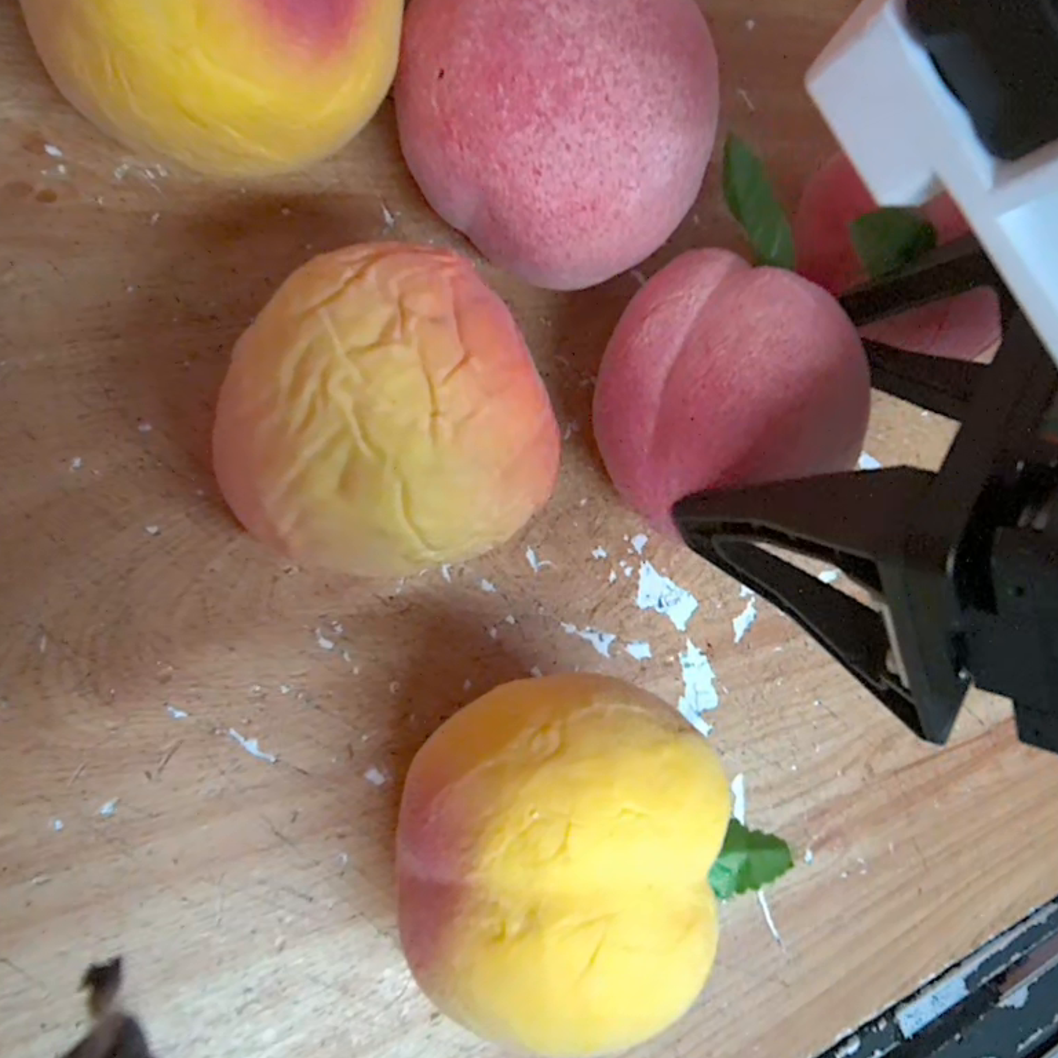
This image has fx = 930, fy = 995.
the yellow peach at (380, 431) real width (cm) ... 6.9
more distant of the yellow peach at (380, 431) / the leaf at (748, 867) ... leaf
